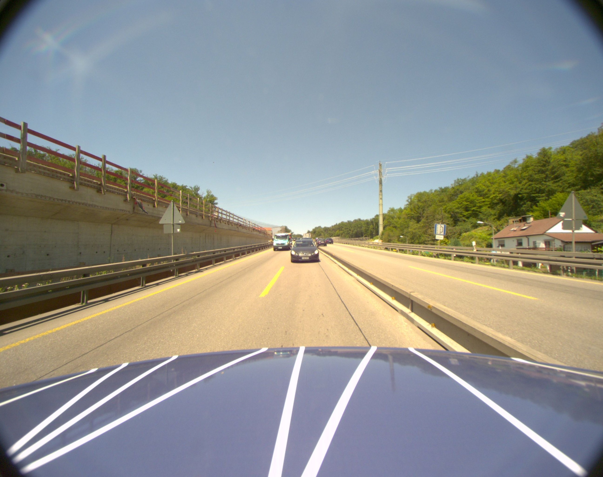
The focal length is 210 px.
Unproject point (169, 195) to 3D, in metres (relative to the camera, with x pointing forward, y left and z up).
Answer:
(14.21, 8.96, 3.03)

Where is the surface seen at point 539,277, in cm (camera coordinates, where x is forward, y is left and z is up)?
(829, -927, -142)

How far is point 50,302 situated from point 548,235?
51291 mm

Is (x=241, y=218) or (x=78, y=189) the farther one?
(x=241, y=218)

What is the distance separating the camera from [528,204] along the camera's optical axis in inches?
1962

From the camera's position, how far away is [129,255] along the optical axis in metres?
12.4

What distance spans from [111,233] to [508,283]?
699 inches

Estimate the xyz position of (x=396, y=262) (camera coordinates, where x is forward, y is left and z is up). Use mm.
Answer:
(13233, -5873, -1373)

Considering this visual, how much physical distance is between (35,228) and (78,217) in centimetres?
128

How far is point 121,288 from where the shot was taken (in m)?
7.45

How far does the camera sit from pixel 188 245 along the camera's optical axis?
18836 mm

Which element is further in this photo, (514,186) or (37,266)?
(514,186)

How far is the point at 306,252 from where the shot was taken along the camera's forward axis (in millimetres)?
13370

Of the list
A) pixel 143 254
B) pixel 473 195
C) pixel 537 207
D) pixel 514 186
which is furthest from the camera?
pixel 473 195

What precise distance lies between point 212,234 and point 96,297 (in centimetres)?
1818

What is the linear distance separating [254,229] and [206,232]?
19244mm

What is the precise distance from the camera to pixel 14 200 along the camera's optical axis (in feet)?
22.0

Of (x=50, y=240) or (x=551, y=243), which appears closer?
(x=50, y=240)

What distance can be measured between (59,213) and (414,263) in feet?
57.1

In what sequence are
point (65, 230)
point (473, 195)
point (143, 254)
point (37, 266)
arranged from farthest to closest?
point (473, 195)
point (143, 254)
point (65, 230)
point (37, 266)

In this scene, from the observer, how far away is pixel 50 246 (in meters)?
8.51

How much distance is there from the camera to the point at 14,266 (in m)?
7.46

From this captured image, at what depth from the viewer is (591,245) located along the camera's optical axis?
97.4 ft
